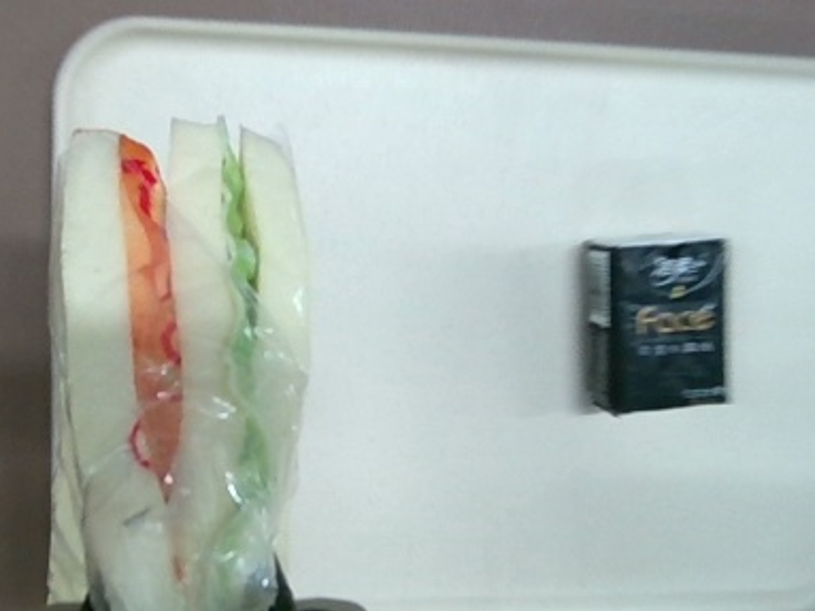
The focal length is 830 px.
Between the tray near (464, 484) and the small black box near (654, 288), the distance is 11.6 centimeters.
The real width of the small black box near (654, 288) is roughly 5.6 centimeters.
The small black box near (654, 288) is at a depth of 34.0 centimeters.
